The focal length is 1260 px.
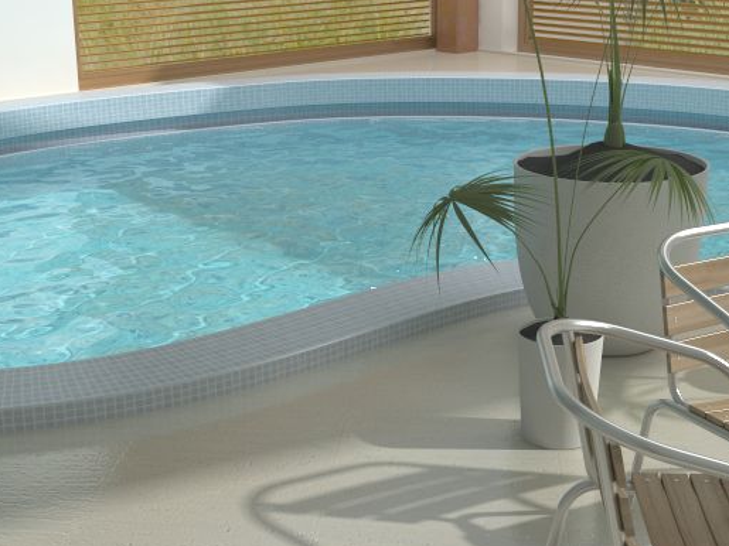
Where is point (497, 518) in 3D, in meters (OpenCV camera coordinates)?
(0.34, 0.63, 3.25)

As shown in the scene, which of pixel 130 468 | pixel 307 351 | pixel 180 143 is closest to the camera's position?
pixel 130 468

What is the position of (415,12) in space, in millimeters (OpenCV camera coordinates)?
(712, -3660, 17546)

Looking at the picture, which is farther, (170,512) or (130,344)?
(130,344)

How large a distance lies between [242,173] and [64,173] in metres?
1.24

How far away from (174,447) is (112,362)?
569 millimetres

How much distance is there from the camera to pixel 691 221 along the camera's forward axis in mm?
4171

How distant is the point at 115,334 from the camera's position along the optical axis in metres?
5.40

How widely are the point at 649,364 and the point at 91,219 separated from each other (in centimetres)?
403

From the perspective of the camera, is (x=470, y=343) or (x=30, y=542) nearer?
(x=30, y=542)

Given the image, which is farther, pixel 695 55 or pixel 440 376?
pixel 695 55

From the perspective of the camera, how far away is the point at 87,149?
30.9ft

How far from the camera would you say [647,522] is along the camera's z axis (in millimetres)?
2481

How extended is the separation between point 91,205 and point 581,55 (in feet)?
19.5

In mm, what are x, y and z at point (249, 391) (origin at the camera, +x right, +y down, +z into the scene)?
(-374, 385, 4090)

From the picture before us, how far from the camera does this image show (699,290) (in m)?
2.88

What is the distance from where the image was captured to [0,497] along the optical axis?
3384 mm

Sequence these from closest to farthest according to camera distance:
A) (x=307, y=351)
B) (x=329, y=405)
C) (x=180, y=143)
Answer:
(x=329, y=405) < (x=307, y=351) < (x=180, y=143)

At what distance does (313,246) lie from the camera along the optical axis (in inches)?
264

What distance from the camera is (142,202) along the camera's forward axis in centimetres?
772

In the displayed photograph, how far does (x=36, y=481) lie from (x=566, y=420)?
150 centimetres

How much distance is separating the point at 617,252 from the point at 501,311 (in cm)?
81

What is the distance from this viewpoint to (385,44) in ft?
41.2
